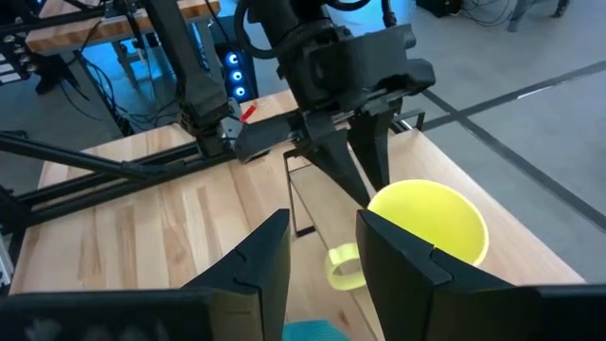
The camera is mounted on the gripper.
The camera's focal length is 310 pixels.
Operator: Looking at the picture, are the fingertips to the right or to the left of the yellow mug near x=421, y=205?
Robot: left
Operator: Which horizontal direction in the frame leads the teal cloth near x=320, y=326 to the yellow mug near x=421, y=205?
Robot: right
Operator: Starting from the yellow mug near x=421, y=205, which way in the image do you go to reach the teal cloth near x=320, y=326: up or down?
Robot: down
